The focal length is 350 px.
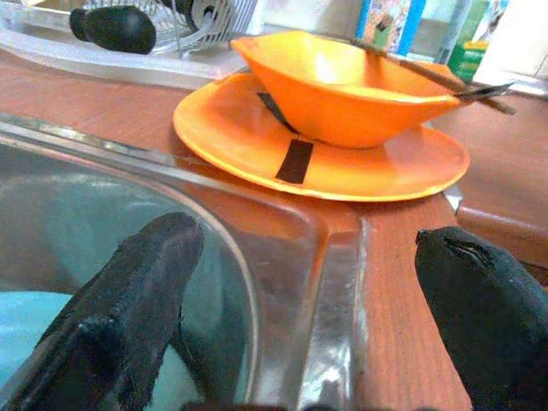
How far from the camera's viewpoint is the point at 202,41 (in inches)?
18.19

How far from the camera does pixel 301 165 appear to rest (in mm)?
233

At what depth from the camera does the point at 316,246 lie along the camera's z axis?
0.177m

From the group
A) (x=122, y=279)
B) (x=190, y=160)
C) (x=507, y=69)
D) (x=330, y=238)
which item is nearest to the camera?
(x=122, y=279)

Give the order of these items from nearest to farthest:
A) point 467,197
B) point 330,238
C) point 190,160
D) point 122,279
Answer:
point 122,279 < point 330,238 < point 190,160 < point 467,197

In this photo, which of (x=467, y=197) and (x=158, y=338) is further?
(x=467, y=197)

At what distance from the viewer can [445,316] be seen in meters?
0.083

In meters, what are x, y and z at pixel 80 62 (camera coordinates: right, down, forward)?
(-0.190, -0.139, 0.334)

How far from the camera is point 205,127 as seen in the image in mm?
250

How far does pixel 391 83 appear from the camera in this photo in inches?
10.94

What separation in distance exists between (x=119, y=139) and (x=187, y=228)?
0.190 metres

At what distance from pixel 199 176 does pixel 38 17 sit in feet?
1.075

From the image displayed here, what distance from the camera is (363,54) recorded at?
0.296 metres

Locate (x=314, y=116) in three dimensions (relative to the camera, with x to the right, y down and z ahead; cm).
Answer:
(2.7, -6.1, 23.5)

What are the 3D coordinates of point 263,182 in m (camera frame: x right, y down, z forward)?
(-0.007, -0.013, 0.189)

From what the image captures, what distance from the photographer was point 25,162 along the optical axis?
22.4cm

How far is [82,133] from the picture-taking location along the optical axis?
24.3 cm

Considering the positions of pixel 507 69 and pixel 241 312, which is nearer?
pixel 241 312

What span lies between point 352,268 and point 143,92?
0.276 m

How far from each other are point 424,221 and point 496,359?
0.161 meters

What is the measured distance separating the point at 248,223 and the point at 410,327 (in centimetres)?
9.2

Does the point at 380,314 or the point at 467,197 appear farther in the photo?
the point at 467,197

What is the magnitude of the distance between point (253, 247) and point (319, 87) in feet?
0.335
